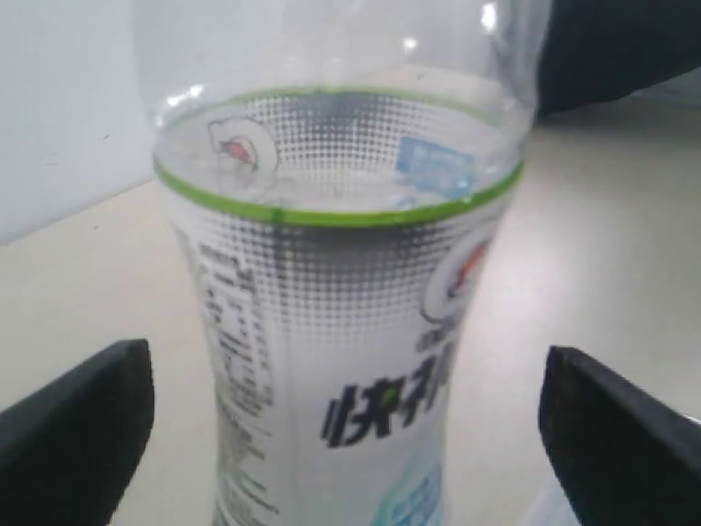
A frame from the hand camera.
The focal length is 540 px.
Q1. camera to the surface at x=574, y=432 distance pls
A1. 0.105 m

Q2. Along the viewing direction, how far away is the surface at x=175, y=434?
A2. 0.219 m

Q3. Tell me the distance from the viewpoint to the surface at x=287, y=400.
A3. 0.109 m

Q4. Tell me how far into the scene the surface at x=71, y=431 sits, measured from the camera.
A4. 0.087 m

